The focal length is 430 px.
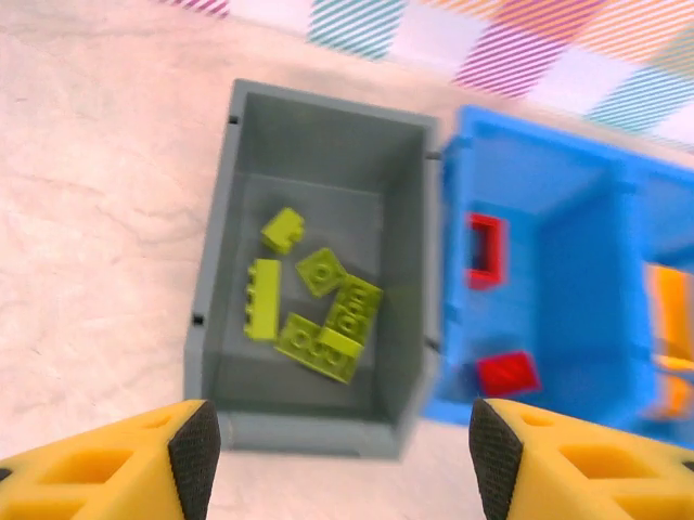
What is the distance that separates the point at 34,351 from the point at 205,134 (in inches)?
9.15

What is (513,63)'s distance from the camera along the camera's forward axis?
461 millimetres

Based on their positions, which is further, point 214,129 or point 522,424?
point 214,129

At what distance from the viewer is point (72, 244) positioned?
35.1 cm

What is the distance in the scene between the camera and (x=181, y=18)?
440 mm

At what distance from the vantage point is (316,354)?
338 millimetres

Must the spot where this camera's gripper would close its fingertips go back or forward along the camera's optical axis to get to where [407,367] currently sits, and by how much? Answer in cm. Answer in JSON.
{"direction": "forward", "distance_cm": 19.6}

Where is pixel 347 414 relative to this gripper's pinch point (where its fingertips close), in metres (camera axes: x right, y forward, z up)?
(0.004, 0.233, -0.082)

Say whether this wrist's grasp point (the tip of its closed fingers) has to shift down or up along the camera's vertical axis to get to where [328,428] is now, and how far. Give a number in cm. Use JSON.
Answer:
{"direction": "down", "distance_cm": 7.9}

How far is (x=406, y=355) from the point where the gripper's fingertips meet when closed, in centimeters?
20.8

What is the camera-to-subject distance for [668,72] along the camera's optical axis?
1.470 feet

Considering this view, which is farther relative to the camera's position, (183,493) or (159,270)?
(159,270)

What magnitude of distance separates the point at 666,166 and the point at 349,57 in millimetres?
325

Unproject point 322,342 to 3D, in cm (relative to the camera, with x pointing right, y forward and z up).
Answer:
(-1.4, 33.7, -6.4)

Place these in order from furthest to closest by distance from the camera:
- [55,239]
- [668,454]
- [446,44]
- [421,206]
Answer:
1. [446,44]
2. [55,239]
3. [421,206]
4. [668,454]

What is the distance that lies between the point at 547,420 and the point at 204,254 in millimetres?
217

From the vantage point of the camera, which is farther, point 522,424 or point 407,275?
point 407,275

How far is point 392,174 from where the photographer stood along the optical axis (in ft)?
1.265

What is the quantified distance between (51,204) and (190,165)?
11.9 cm

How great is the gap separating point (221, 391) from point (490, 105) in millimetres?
422

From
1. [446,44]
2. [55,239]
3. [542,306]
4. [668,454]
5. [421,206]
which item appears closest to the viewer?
[668,454]

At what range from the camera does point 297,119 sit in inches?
12.58

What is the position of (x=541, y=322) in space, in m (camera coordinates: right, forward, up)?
(0.187, 0.394, -0.057)

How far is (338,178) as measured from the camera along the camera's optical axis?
396 mm

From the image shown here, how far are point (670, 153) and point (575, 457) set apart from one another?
0.628 m

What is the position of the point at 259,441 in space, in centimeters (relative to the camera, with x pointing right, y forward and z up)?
(-5.5, 29.0, -12.3)

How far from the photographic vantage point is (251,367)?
1.137 ft
